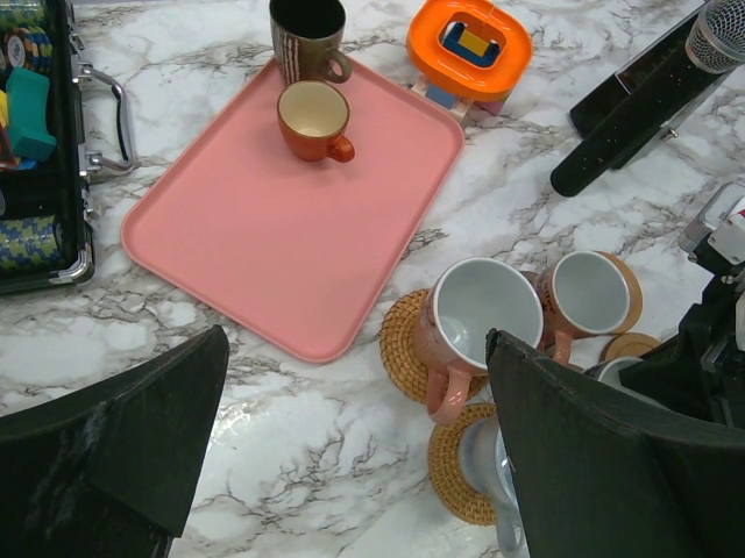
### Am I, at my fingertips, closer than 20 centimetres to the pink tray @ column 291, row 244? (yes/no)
No

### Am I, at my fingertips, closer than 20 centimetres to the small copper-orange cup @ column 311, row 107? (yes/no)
No

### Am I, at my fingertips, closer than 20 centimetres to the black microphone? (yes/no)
No

